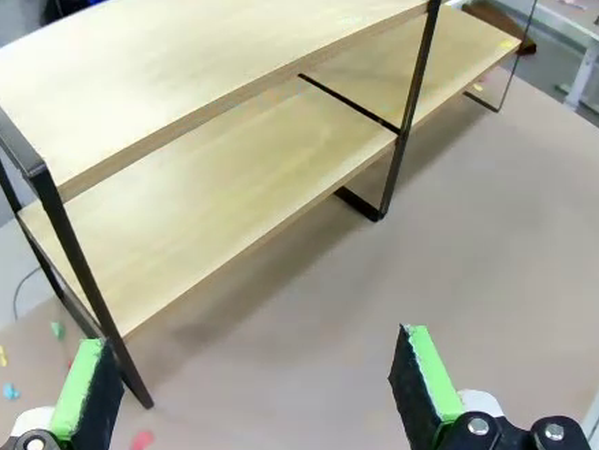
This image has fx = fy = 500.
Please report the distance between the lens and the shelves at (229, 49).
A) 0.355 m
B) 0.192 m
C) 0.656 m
A
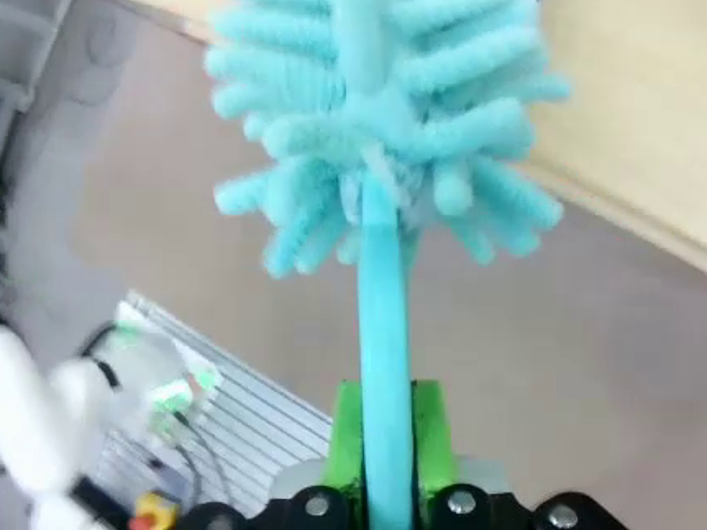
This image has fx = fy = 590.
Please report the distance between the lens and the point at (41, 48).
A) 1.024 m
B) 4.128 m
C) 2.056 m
C
